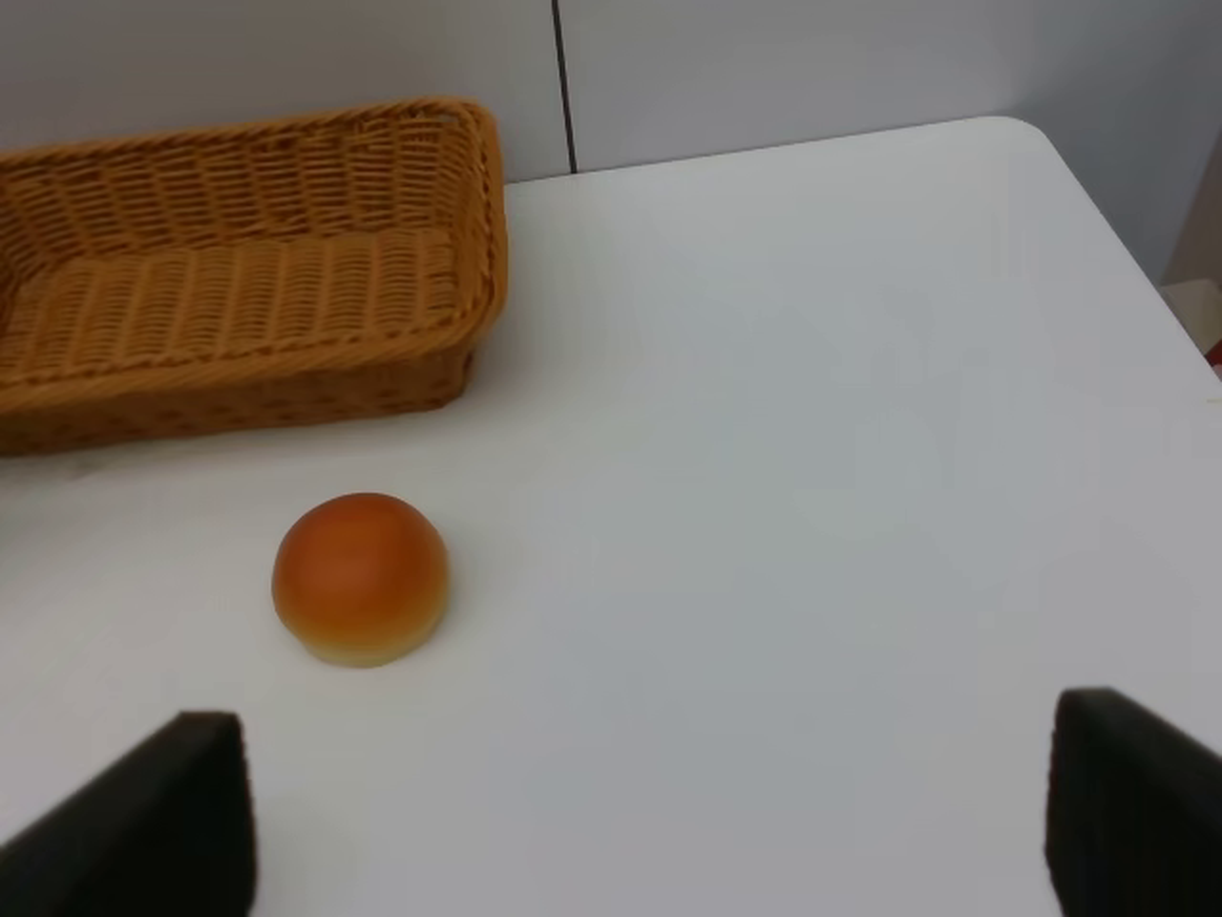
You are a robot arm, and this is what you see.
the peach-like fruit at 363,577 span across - 6.5 cm
